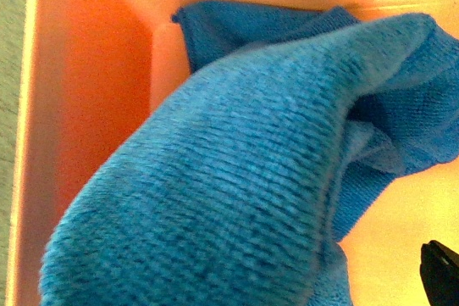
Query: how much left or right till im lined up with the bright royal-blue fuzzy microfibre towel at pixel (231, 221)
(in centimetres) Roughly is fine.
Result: left: 1
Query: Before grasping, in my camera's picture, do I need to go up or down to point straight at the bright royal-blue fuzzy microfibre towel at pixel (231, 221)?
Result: up
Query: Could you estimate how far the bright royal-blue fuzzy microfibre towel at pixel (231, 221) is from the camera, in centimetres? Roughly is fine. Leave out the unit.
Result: 7
